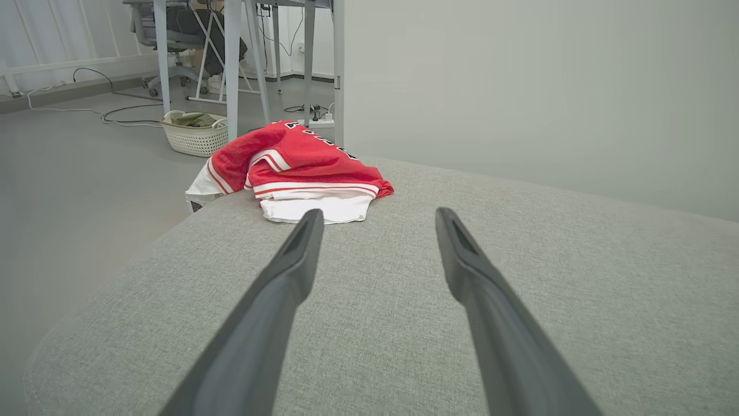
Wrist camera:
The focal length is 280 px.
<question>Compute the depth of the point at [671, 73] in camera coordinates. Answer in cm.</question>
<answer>50.7 cm.</answer>
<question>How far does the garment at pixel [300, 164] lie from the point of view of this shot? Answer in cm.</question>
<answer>35.8 cm.</answer>
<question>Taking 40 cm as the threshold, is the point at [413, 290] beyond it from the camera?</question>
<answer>No.</answer>
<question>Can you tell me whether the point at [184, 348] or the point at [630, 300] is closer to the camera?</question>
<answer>The point at [184, 348].</answer>
